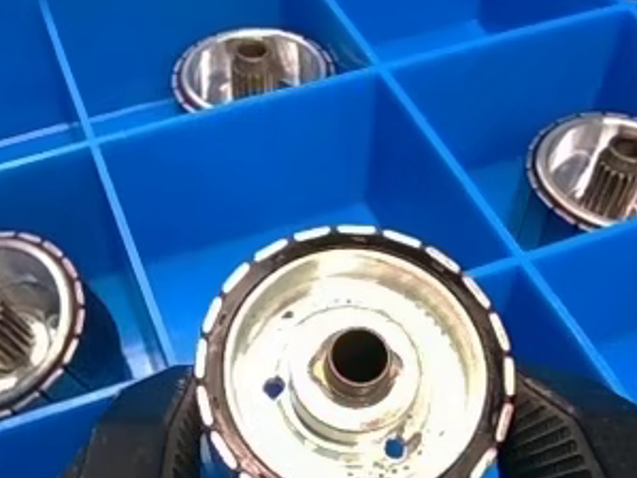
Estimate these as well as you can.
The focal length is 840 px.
Answer this for the image: pixel (20, 88) closer to the camera than the metal roller at (356, 376)? (yes/no) -> no
I want to know how far pixel (380, 357) is from the camera. Tell me briefly. -> It's roughly 3.8 inches from the lens.
Find which of pixel (610, 22) and pixel (82, 186) lies farther from the camera. Tell me briefly. -> Pixel (610, 22), I'd say.
What's the as-the-crow-flies distance from the metal roller at (356, 376) to pixel (380, 444)? Tell me briefly. -> approx 0.3 inches
Can you tell me whether pixel (307, 171) or pixel (380, 444) is closer to the camera? Tell me briefly. -> It looks like pixel (380, 444) is nearer.
From where this photo was taken, how far away is pixel (152, 417)? Tell me briefly. -> Somewhere near 3.3 inches.
